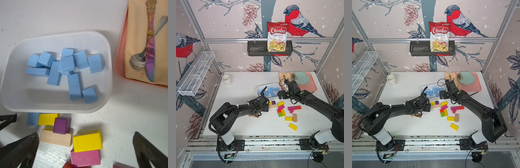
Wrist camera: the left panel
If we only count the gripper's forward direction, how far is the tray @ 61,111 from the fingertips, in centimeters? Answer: roughly 7.2 cm
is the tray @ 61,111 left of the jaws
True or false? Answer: true
